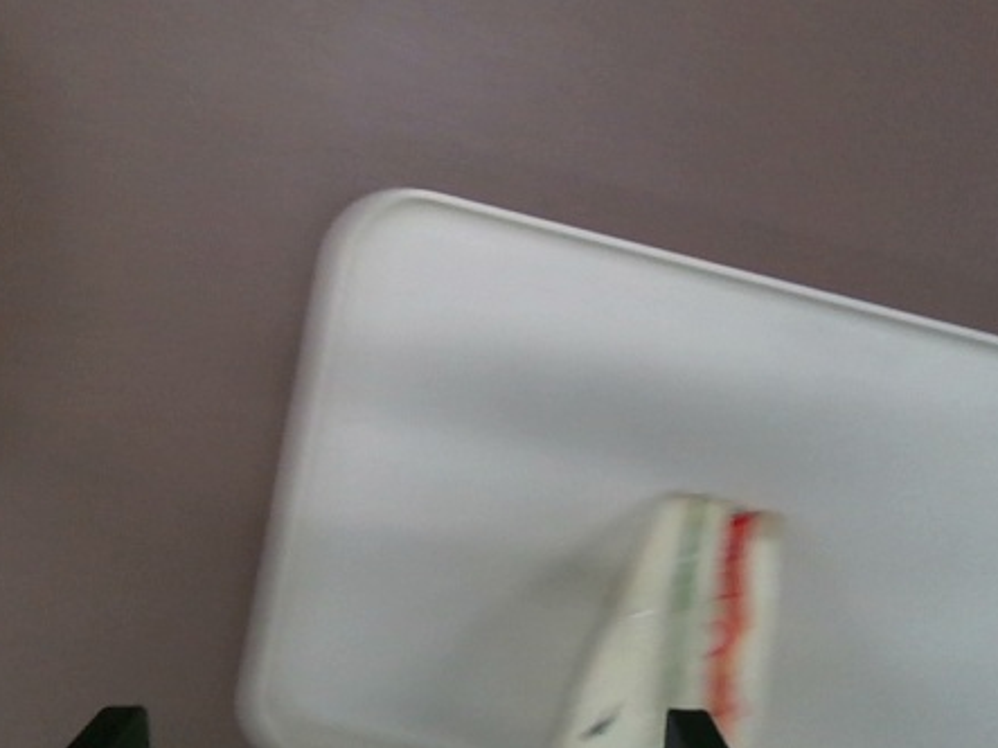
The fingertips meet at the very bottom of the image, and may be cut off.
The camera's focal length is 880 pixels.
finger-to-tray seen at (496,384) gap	8.4 in.
